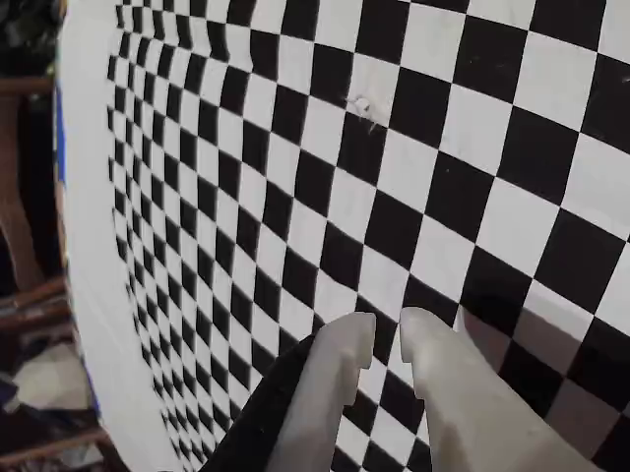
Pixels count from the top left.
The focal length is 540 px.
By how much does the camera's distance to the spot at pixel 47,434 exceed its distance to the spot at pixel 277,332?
0.984 metres
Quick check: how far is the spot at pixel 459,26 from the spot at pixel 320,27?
0.059 metres
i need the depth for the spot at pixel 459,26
0.135 metres
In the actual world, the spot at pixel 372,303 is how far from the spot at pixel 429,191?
0.048 metres
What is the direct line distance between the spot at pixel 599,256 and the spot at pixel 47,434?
1.570 metres
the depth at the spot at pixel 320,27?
0.175 metres
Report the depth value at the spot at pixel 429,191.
0.156 metres
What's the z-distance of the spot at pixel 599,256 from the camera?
0.119 metres
